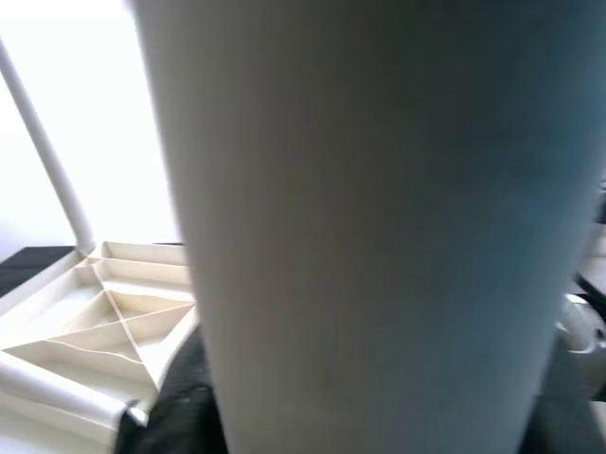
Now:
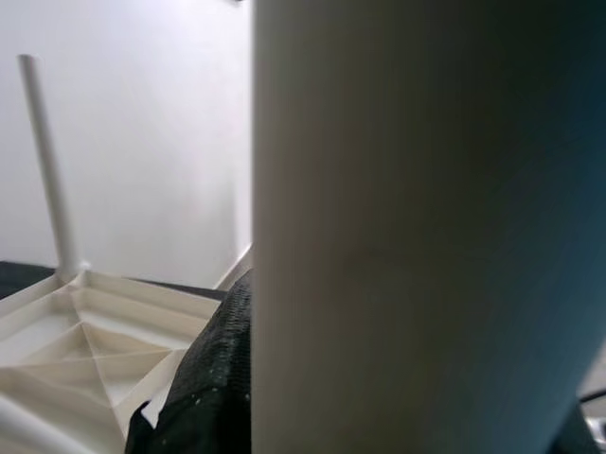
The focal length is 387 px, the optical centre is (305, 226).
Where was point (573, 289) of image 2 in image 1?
out of view
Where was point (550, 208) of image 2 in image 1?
out of view
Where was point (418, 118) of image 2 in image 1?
out of view
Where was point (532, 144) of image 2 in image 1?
out of view
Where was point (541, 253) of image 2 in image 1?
out of view
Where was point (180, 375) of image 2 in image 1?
on the gripper
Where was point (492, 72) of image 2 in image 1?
out of view
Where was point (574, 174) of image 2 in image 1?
out of view
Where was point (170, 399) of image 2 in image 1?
on the gripper
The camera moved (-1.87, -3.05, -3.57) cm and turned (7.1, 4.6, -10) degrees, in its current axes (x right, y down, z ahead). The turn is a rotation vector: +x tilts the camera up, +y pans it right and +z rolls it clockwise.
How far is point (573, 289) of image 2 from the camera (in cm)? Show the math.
In image 1: out of view, so can't triangulate
Depth by eye ~ 5.6 cm
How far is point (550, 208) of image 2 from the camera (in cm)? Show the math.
In image 1: out of view, so can't triangulate
Depth by eye ~ 5.1 cm
